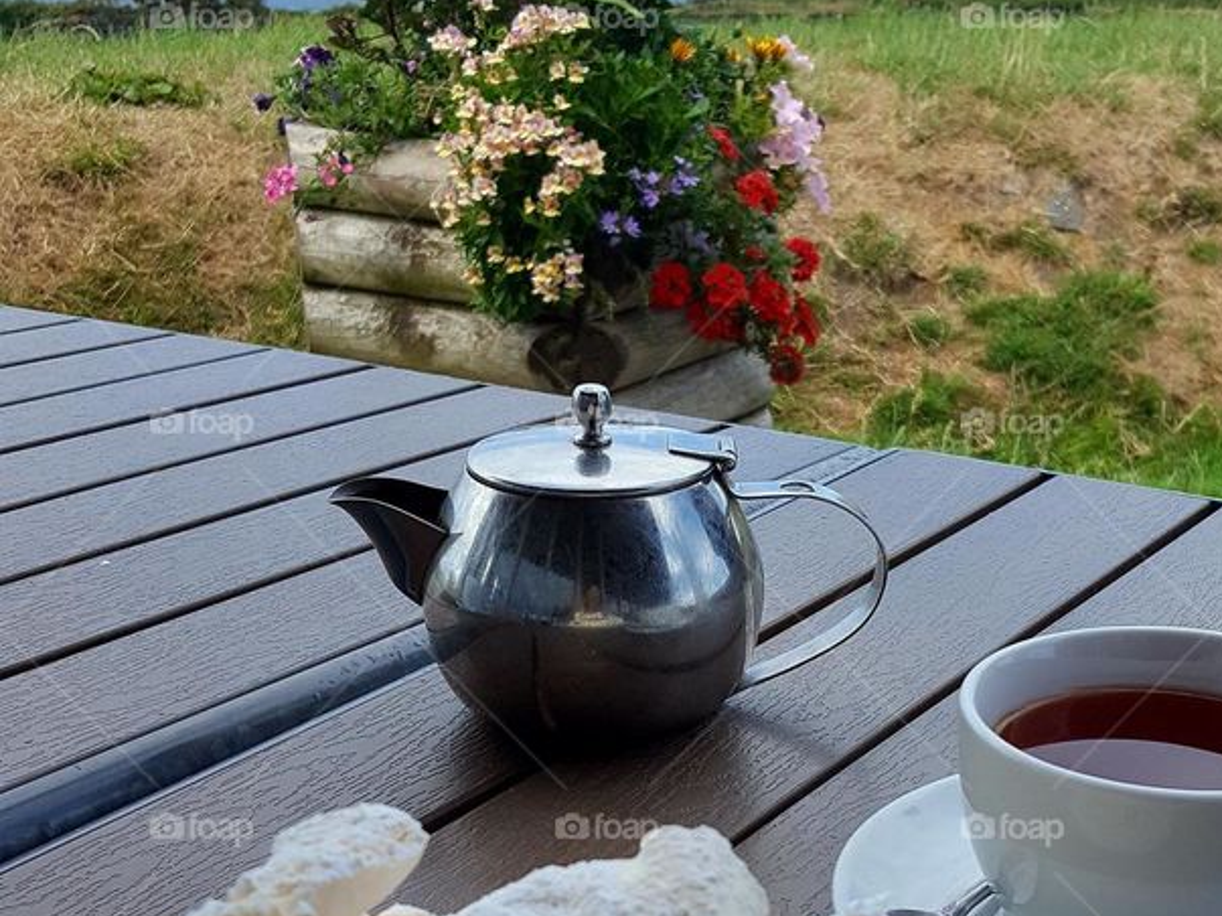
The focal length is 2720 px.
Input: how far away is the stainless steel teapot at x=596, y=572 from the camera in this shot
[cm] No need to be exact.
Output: 74cm
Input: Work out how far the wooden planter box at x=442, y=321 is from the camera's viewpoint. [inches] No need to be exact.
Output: 82in
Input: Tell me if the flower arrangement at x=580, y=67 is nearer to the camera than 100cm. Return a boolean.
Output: false
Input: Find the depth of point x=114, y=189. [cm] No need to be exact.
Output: 286cm
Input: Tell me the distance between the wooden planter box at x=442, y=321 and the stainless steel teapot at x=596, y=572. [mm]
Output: 1382mm
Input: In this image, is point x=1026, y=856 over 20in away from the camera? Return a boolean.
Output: true
